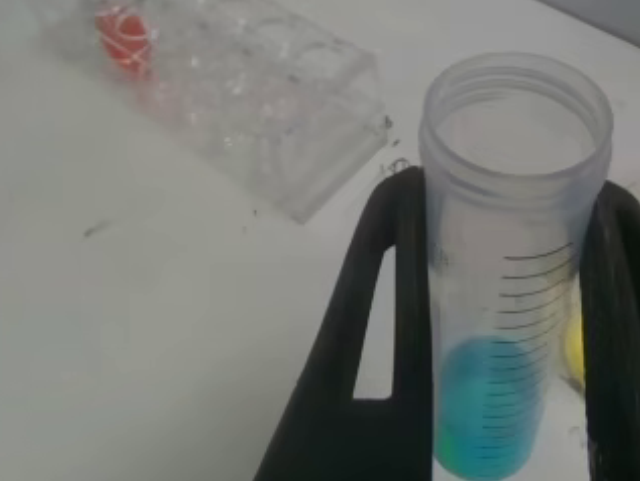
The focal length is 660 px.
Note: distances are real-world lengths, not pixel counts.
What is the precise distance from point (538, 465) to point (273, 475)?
26.8 cm

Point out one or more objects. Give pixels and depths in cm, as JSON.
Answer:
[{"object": "blue tube", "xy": [507, 259], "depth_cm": 10.9}]

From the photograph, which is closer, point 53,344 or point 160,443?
point 160,443

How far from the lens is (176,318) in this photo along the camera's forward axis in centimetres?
38.4

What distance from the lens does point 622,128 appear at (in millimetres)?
404

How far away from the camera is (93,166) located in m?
0.462

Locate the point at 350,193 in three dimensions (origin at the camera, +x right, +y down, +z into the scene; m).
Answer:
(0.020, -0.029, 0.411)

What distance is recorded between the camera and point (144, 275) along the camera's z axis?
1.324 ft

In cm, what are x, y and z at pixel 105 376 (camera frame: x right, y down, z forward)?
(-10.9, 7.1, 37.2)

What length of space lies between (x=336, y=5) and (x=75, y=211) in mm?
242

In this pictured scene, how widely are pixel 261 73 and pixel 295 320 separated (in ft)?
0.532

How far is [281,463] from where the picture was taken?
74mm

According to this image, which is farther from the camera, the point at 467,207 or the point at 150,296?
the point at 150,296

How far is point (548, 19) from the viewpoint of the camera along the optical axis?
469 millimetres

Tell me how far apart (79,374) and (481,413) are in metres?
0.287

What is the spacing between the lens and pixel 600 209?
103 mm

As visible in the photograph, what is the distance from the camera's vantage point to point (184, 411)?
353mm

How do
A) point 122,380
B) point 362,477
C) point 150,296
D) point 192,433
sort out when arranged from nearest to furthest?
1. point 362,477
2. point 192,433
3. point 122,380
4. point 150,296
